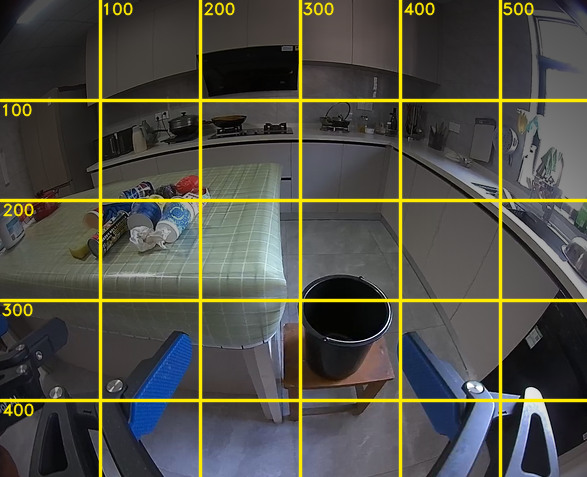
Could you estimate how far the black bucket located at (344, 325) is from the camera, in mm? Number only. 740
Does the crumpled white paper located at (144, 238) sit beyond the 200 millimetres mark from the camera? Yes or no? yes
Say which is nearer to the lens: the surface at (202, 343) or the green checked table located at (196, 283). green checked table located at (196, 283)
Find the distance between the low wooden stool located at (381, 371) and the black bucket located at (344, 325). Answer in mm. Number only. 200
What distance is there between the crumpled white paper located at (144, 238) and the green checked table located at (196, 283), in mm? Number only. 177
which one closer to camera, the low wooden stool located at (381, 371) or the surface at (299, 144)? low wooden stool located at (381, 371)
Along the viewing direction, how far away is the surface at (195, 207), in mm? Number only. 561
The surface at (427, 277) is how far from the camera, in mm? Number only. 1478
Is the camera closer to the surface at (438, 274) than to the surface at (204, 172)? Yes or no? no
